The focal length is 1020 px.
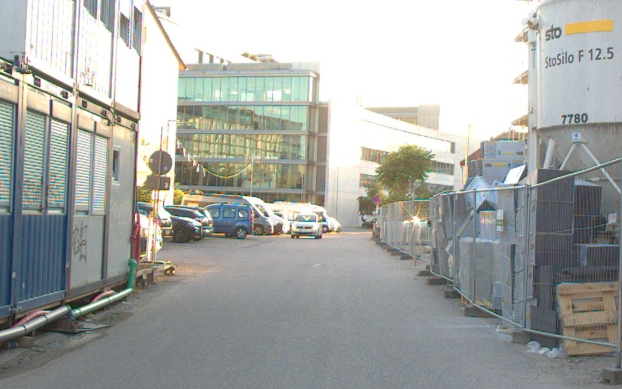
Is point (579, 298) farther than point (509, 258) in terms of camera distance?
No

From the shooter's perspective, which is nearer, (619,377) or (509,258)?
(619,377)

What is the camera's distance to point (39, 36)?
12.8 m

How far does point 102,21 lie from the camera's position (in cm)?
1643

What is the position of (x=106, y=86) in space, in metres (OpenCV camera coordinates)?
(-3.22, -1.63, 16.48)

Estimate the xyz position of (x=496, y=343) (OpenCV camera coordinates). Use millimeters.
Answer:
(2548, 1938, 13839)

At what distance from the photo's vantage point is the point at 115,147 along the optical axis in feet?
57.5

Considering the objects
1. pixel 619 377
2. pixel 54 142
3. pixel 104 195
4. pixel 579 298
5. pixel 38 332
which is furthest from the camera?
pixel 104 195

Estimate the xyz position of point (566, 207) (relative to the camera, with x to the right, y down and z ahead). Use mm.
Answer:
(3220, 155, 12697)

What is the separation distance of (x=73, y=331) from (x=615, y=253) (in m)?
7.34

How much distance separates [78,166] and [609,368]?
25.9 feet

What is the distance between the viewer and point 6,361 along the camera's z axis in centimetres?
1142

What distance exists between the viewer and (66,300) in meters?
14.6

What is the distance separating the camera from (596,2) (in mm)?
13921

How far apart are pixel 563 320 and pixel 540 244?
1.19 metres

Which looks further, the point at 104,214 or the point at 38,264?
the point at 104,214

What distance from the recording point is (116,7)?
1692 cm

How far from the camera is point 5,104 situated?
11535mm

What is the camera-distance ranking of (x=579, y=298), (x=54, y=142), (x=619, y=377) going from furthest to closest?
(x=54, y=142), (x=579, y=298), (x=619, y=377)

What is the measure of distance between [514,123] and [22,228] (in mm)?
39592

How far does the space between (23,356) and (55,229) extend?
2.60 metres

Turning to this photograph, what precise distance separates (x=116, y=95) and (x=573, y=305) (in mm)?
8850

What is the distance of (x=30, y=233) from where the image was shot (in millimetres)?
12665
